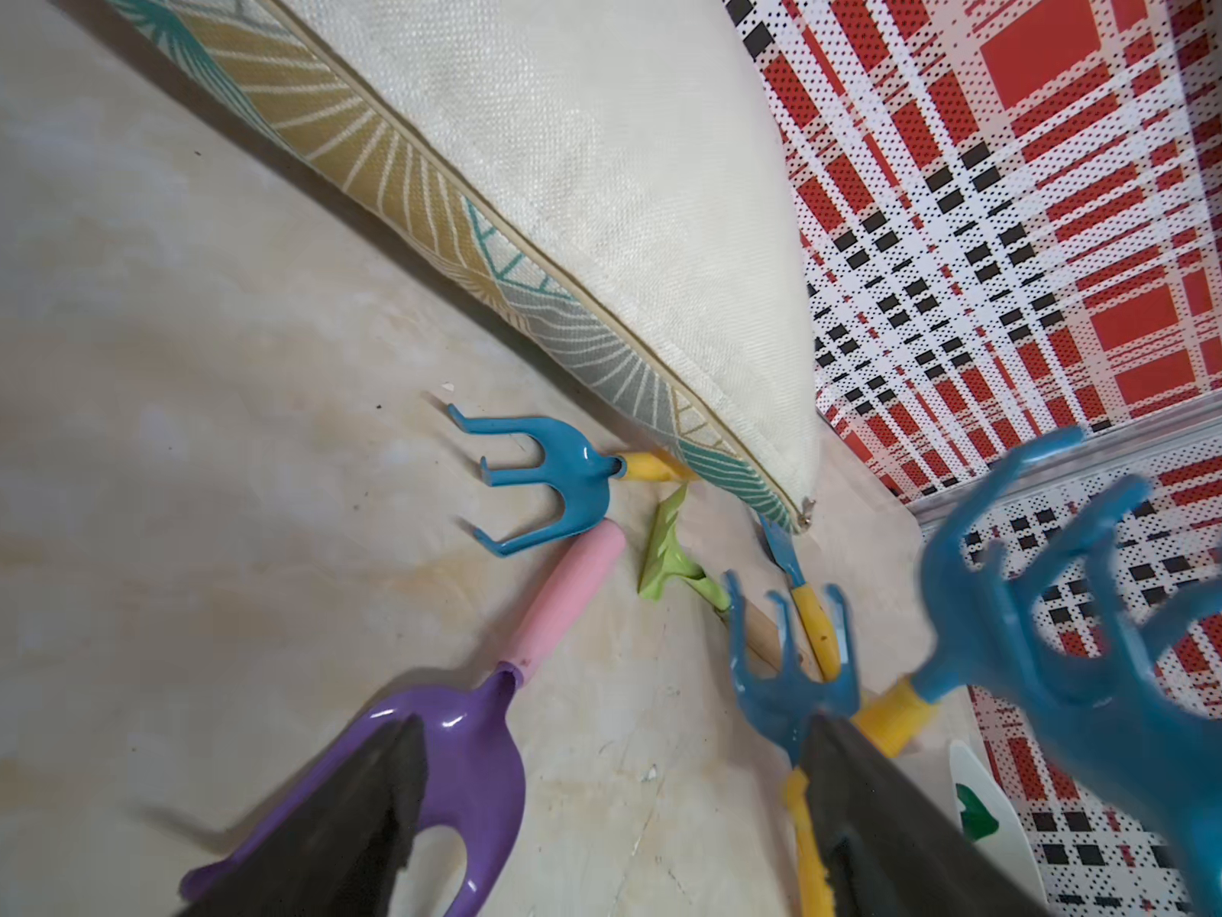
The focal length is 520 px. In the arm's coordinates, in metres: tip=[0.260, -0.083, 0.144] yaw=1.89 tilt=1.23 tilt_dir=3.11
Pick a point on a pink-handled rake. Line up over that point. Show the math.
Pink-handled rake: at (457, 763)
Spot straight below the gripper: (332, 790)
Offset right in the picture: about 0.038 m
Offset up in the picture: about 0.010 m
Picture right, in the arm's axes = (cos(yaw), sin(yaw)) = (cos(1.89), sin(1.89)) = (-0.314, 0.949)
Picture up, in the arm's axes = (-sin(yaw), cos(yaw)) = (-0.949, -0.314)
Move = offset right * picture right + offset up * picture up = 0.038 * (-0.314, 0.949) + 0.010 * (-0.949, -0.314) = (-0.021, 0.033) m
Target = tip + move = (0.260, -0.083) + (-0.021, 0.033) = (0.239, -0.050) m
Length of the move = sqrt((-0.021)^2 + 0.033^2) = 0.039 m
Lined up before the move (within 0.02 m)? 0.039 >= 0.02, so no
